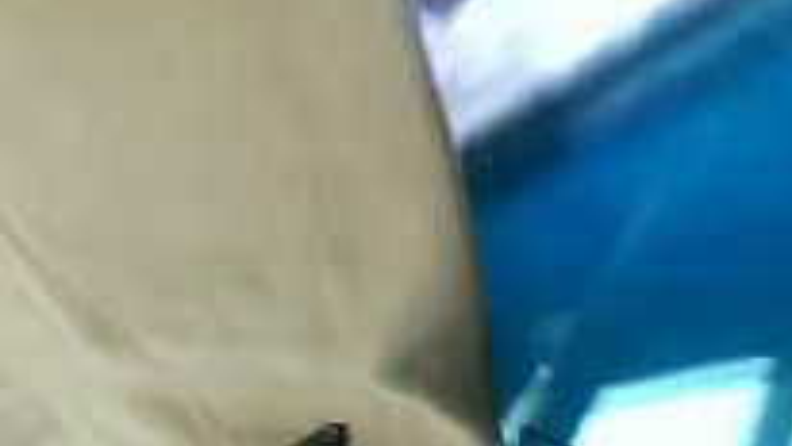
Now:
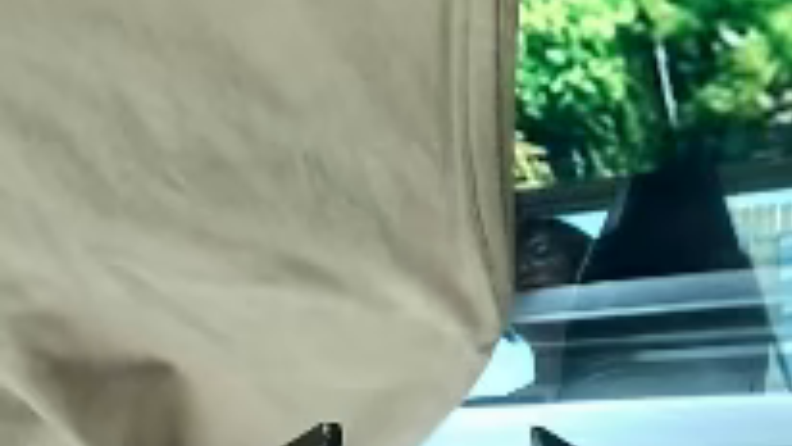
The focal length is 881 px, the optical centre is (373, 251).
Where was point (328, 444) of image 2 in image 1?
on the gripper
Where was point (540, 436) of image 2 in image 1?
on the gripper
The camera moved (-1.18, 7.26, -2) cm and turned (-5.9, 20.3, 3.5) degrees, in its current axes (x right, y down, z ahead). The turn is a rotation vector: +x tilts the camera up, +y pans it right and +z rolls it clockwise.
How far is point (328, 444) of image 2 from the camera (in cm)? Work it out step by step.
Same point in image 1: it moves with the camera, so can't triangulate
Depth by eye ≈ 18.1 cm
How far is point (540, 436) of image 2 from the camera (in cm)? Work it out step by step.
Same point in image 1: it moves with the camera, so can't triangulate
Depth by eye ≈ 18.6 cm
